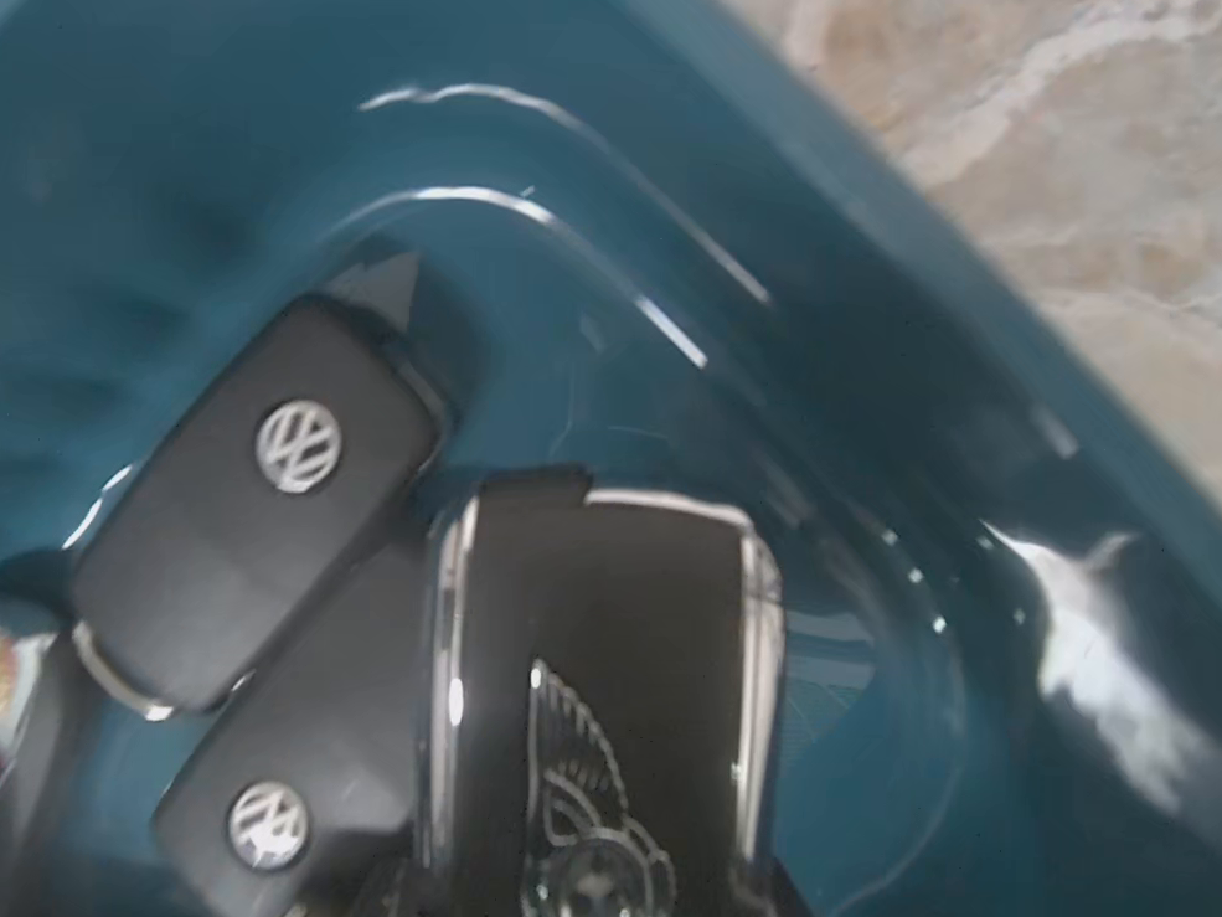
**Is the black flip key near (298,451) positioned on the right or on the left of the black car key near (603,596), as seen in the image?**
Left

**Hey, can you tell me whether the black flip key near (298,451) is closer to the camera or farther from it than the black car key near (603,596)?**
Farther

**Is the black flip key near (298,451) narrow enough to fit in the gripper, which opens to 1.5 cm?**
Nope

**As seen in the frame, should the black flip key near (298,451) be carried up or down to reach the black car key near (603,596)?**
Down

